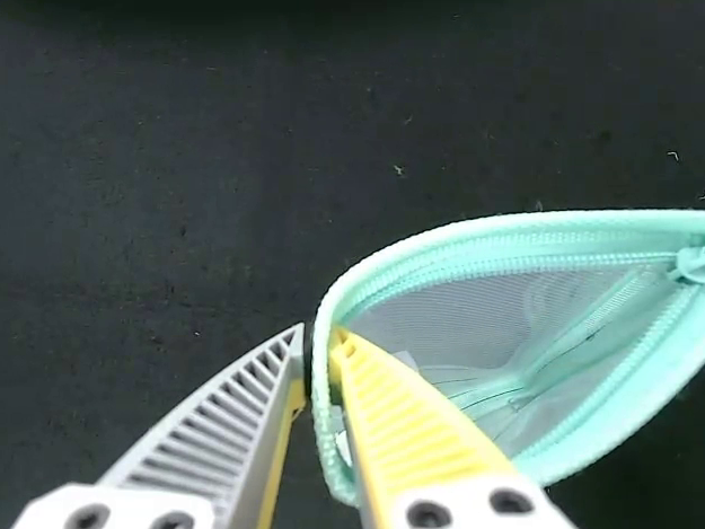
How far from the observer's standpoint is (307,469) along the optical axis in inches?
10.57

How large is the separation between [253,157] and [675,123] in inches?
9.81

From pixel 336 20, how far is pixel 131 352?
229 millimetres

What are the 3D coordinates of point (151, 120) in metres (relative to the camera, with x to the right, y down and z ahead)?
(-0.119, -0.086, 0.301)

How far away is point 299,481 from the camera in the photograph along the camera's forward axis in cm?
26.7

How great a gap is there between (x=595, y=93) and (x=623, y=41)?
0.130 feet

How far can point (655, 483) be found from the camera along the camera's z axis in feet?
0.89

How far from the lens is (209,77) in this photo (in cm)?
30.7

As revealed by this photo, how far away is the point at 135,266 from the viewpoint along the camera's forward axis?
286mm

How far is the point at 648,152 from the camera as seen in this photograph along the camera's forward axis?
0.998 feet

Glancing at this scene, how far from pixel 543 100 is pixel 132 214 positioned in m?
0.25

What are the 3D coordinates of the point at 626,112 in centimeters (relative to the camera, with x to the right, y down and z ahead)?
(16.2, -9.0, 30.8)

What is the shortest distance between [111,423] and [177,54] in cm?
21.6

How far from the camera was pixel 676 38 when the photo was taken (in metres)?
0.32

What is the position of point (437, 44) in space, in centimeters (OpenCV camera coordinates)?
(5.1, -13.3, 31.3)

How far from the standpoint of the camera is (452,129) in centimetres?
30.4

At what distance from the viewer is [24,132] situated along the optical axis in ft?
0.98

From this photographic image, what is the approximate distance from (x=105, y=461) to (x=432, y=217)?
22.1 centimetres
